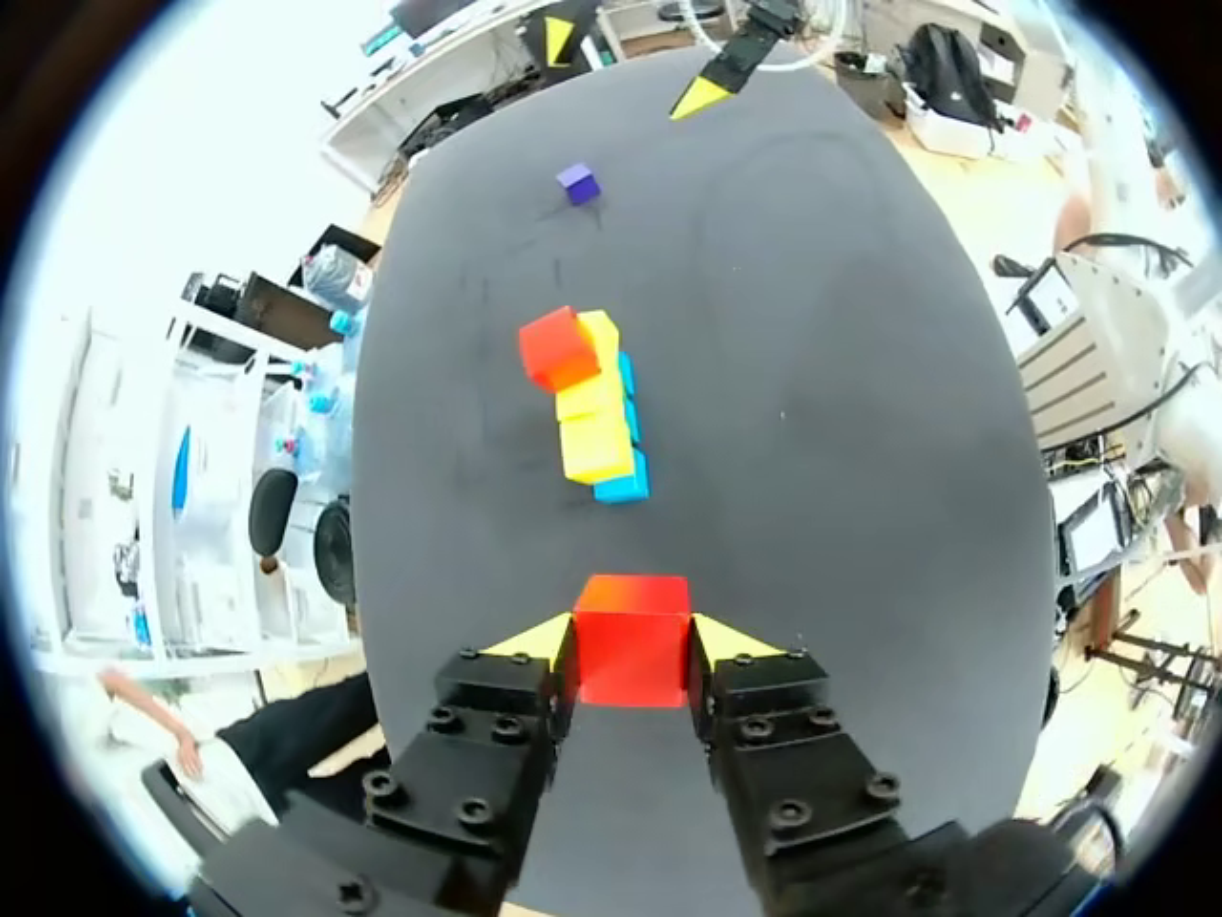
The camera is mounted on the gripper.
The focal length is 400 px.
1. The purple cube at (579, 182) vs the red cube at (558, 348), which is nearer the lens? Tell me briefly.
Closer: the red cube
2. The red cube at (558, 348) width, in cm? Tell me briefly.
About 3.5 centimeters across.
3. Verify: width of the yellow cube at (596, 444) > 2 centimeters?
yes
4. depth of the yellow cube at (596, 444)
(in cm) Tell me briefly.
Roughly 20.8 centimeters from the viewpoint.
